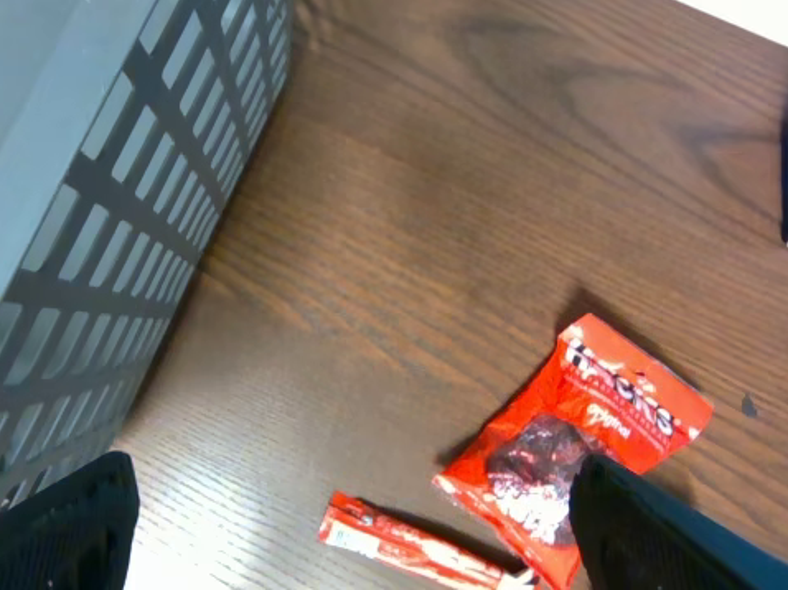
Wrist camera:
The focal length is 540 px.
Tell me the along-axis distance from the gripper's tips to the grey plastic basket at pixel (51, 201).
A) 0.188 m B) 0.045 m C) 0.022 m D) 0.092 m
B
How far is the grey plastic basket laterally from where the fingertips are?
A) 0.066 m right B) 0.066 m left
B
Lateral offset direction of the red snack bag at pixel (604, 402) relative to the TCP: left or right?
A) left B) right
B
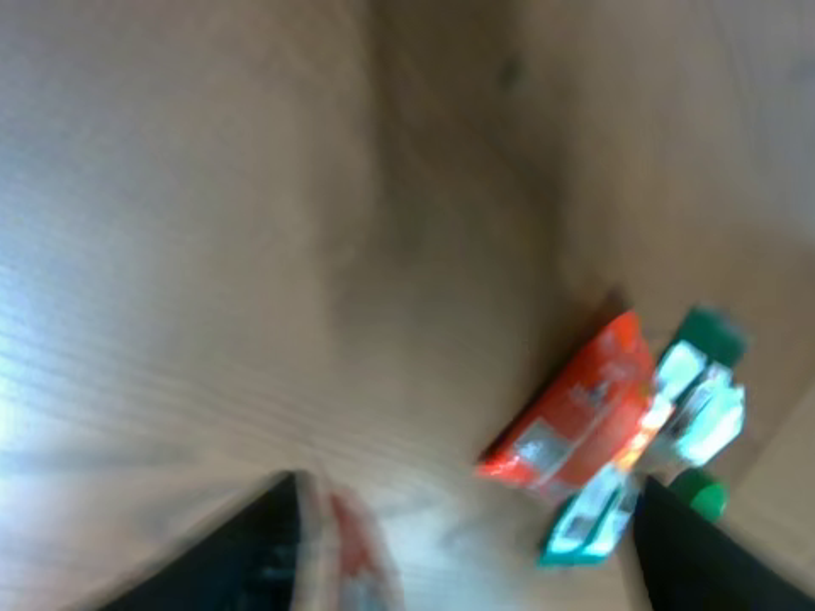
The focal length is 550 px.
Tell me the along-axis distance from the gripper's tips to the red bag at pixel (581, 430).
A) 0.063 m B) 0.101 m C) 0.164 m D) 0.265 m
D
How far is the red bag laterally from where the fingertips are?
A) 0.091 m left B) 0.091 m right
B
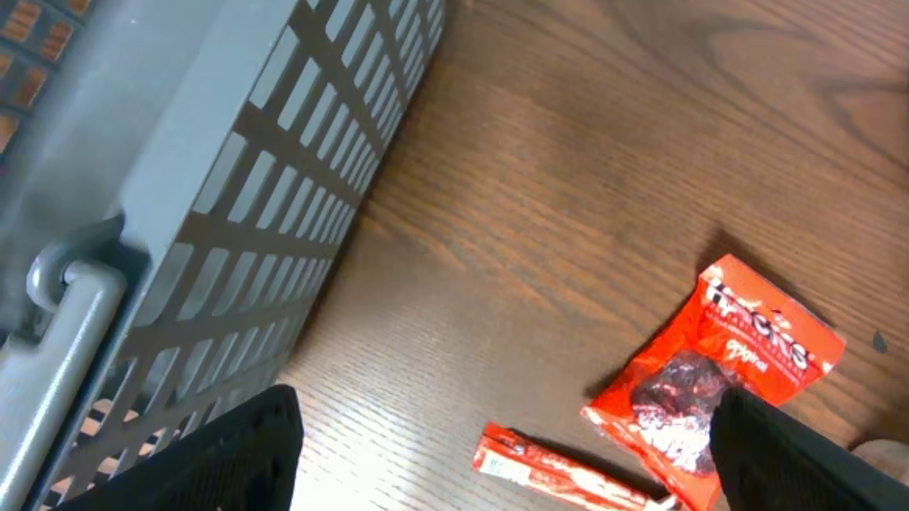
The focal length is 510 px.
Tell me the along-axis distance from the gripper's tips to the grey plastic basket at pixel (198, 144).
A) 0.045 m B) 0.023 m C) 0.011 m D) 0.090 m
A
How far is the grey plastic basket laterally from where the fingertips are?
A) 0.071 m right B) 0.071 m left
B
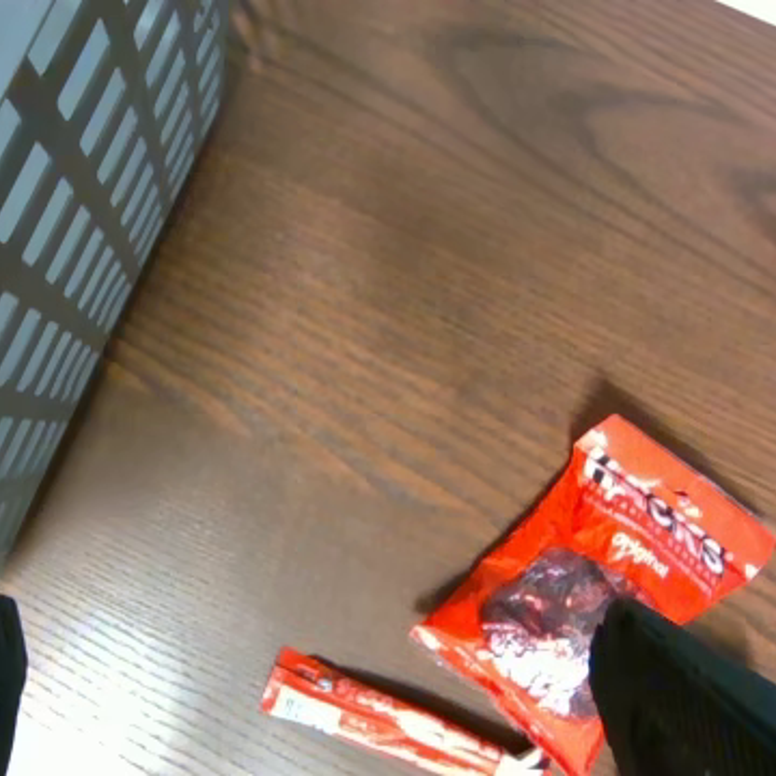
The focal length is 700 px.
Tell me the along-axis distance from the gripper's tips to the red snack bag at pixel (634, 531).
A) 0.211 m B) 0.370 m
A
How far is the red snack bag at pixel (634, 531) laterally from where the fingertips are?
A) 0.166 m right B) 0.166 m left
A
